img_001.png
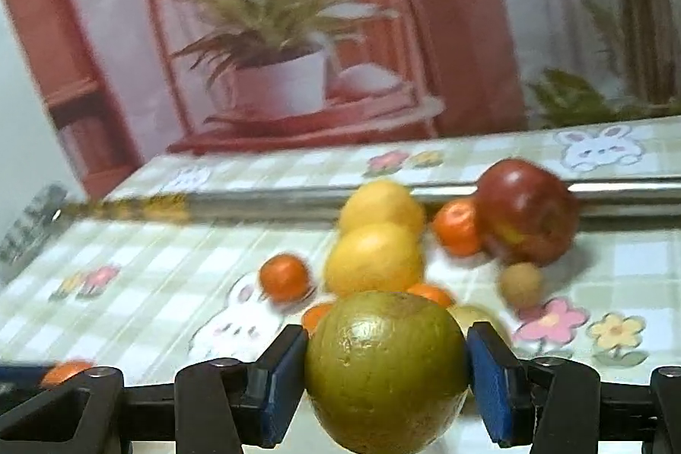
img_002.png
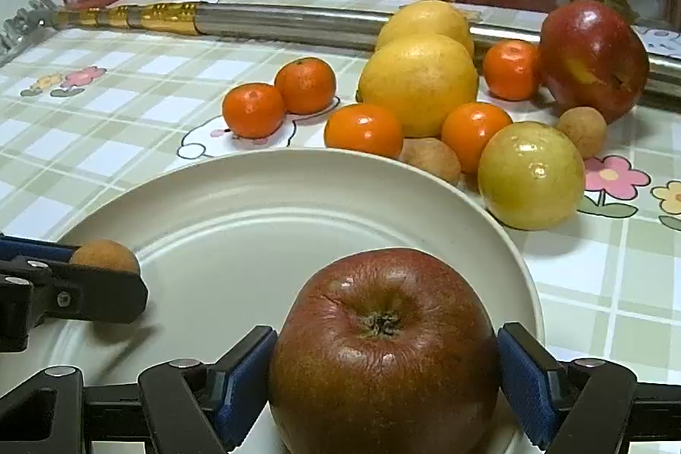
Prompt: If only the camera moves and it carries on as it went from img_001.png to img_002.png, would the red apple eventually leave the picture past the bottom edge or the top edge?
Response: the top edge

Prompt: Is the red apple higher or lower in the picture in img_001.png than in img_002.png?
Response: lower

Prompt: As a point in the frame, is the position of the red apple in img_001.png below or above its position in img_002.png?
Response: below

